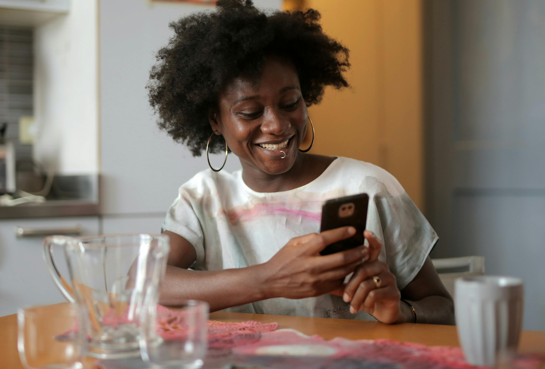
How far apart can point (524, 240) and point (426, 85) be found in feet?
3.02

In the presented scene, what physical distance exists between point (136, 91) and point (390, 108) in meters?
1.37

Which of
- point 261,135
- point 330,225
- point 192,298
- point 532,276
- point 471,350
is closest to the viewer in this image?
point 471,350

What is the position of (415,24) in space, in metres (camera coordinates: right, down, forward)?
(0.73, -0.82, 2.93)

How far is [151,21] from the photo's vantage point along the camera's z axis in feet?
7.43

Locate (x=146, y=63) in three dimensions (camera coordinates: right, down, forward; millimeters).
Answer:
(-497, -477, 2260)

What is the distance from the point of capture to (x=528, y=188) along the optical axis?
100 inches

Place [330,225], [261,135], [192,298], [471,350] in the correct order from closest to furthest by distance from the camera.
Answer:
[471,350] < [330,225] < [192,298] < [261,135]

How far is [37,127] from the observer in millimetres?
2645

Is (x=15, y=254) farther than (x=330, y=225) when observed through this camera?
Yes

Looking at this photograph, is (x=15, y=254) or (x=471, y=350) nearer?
(x=471, y=350)

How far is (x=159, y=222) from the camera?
2295 mm

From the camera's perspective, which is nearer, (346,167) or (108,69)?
(346,167)

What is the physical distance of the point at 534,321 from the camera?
8.38 ft

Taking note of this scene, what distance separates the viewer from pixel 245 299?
107 centimetres

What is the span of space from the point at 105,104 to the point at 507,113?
5.83 feet

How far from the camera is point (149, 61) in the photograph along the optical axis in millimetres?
2270

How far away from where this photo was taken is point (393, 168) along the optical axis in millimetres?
2991

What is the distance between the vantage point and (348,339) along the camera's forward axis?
860mm

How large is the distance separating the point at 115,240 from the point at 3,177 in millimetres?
1778

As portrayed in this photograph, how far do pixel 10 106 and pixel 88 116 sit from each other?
606mm

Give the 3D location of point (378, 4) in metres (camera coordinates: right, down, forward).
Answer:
(0.55, -0.94, 2.99)

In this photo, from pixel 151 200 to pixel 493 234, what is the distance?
158 centimetres
